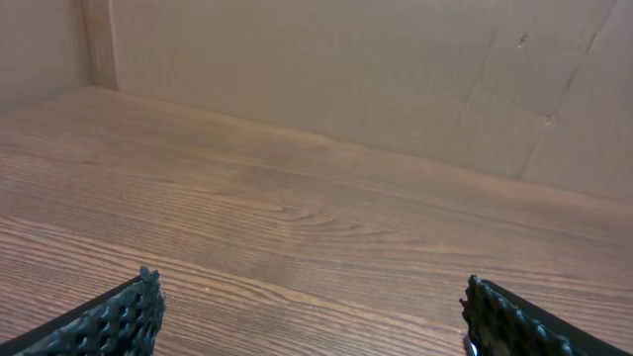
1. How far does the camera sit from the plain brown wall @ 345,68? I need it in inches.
22.2
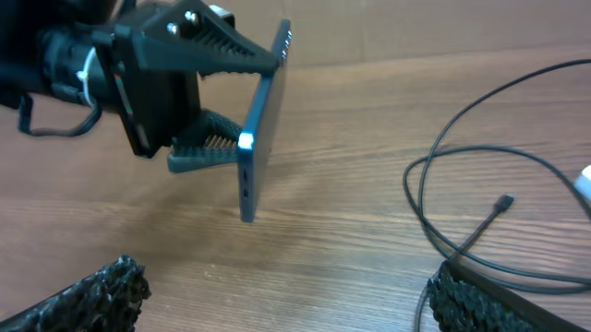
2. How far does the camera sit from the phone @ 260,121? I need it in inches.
6.3
